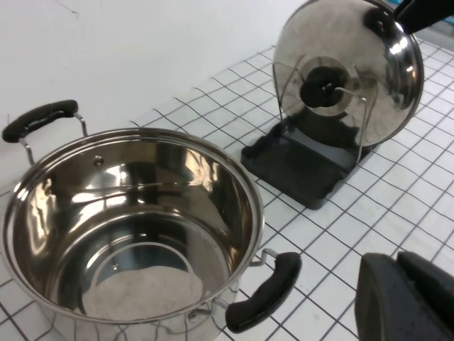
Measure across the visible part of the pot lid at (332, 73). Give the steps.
Actual span ≈ 19.0 cm
Endpoints: (274, 73), (423, 73)
Span in pixels = 423 - 274 = 149 px
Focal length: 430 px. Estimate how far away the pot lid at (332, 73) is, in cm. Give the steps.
Distance = focal length · actual span / span in pixels = 430 · 19.0 / 149 = 54.8 cm
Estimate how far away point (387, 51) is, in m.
0.484
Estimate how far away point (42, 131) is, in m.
0.586
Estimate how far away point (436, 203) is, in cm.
62.0
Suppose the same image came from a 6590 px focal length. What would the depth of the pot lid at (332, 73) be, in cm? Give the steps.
Distance = focal length · actual span / span in pixels = 6590 · 19.0 / 149 = 840.3 cm
